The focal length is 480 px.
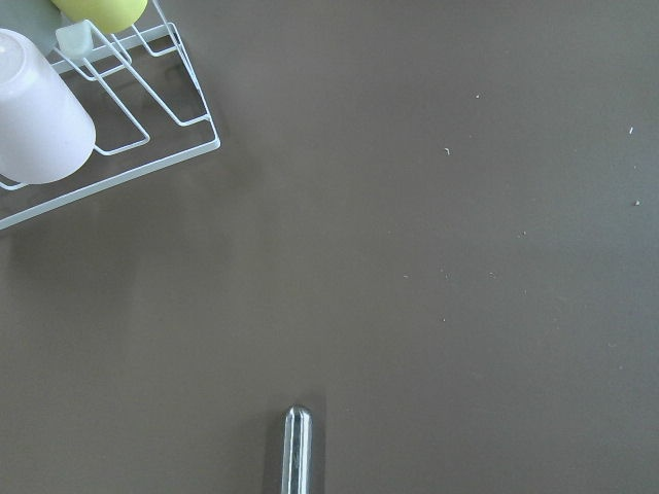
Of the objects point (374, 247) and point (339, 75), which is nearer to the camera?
point (374, 247)

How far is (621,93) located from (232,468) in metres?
0.492

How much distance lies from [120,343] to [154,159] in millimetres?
167

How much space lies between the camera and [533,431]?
39.5 cm

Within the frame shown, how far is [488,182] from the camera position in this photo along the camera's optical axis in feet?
1.441

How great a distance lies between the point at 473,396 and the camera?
0.400 metres

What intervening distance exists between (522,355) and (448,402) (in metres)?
0.076

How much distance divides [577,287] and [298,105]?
30.2 centimetres

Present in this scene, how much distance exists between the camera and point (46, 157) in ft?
1.070

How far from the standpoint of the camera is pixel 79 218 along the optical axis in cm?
43.0

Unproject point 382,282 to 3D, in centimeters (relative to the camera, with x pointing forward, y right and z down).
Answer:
(41.9, 4.6, 2.9)

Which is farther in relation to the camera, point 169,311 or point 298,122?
point 298,122

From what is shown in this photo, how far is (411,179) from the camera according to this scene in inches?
17.30

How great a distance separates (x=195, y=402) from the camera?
1.303 ft

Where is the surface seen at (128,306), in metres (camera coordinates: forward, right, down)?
(0.414, -0.174, 0.049)

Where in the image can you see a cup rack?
[128, 116]

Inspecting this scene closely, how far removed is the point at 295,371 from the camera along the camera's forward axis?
40.3cm
